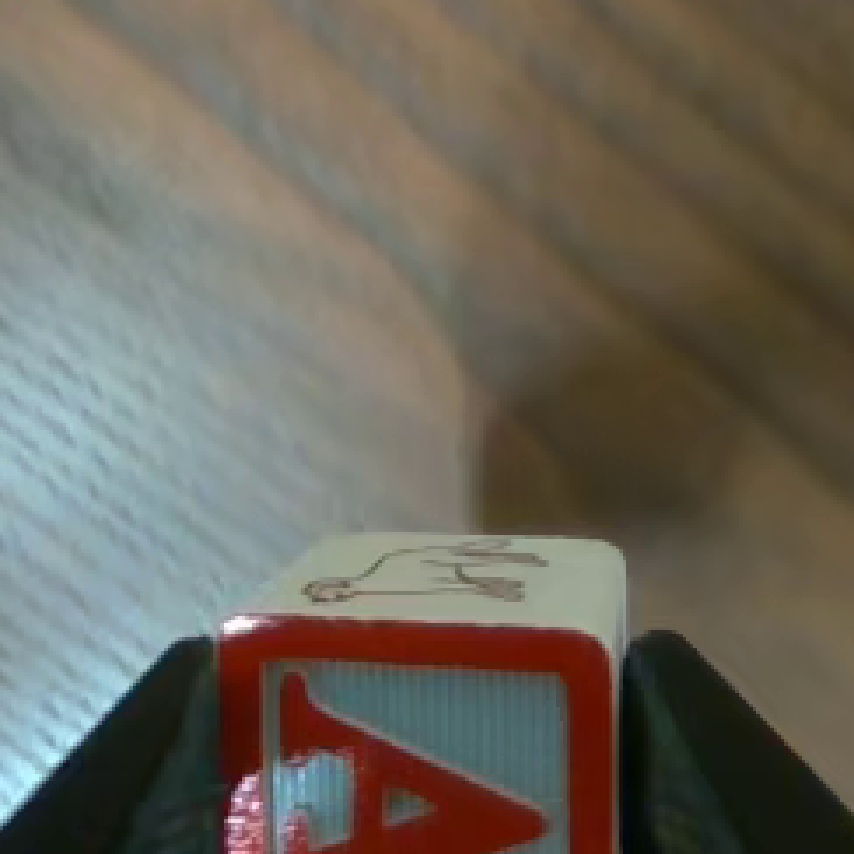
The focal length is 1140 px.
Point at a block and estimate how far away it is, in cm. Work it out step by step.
Pixel: (425, 656)
Edge pixels: (222, 736), (614, 736)
Span in the image = 614 - 222 = 392 px
Real span: about 2.8 cm
Depth = focal length * real span / span in the image = 1140 * 2.8 / 392 = 8.1 cm
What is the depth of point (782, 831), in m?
0.065
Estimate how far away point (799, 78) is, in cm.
13.6
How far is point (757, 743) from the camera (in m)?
0.071
